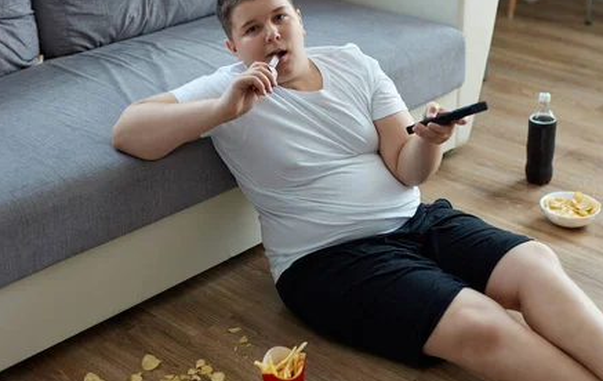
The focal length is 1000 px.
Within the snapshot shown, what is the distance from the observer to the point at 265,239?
82.1 inches

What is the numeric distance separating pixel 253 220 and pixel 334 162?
358 millimetres

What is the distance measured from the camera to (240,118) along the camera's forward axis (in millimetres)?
1998

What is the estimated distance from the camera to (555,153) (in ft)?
9.25

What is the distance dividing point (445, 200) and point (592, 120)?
1059mm

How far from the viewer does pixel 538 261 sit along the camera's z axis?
6.19 feet

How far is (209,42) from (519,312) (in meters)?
1.02

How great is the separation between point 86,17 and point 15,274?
84 cm

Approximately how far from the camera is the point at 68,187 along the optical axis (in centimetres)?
190

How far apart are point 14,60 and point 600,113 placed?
1.74 metres

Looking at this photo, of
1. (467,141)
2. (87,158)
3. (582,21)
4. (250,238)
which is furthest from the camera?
(582,21)

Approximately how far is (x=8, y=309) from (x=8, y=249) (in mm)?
138

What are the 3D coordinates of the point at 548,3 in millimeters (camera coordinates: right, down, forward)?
(1027, -777, 4152)

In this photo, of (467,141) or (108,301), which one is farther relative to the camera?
(467,141)

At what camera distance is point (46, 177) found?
74.8 inches

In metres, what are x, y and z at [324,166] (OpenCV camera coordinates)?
(0.05, -0.05, 2.01)

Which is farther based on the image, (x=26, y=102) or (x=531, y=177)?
(x=531, y=177)

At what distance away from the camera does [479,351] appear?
1788mm

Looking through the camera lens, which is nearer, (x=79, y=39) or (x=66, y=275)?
(x=66, y=275)

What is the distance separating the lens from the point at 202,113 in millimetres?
1935

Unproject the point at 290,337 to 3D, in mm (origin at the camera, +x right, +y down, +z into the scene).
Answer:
(-23, 301, 2058)

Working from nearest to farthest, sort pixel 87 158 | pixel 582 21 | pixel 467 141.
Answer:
pixel 87 158 < pixel 467 141 < pixel 582 21

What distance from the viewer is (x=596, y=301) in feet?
7.04
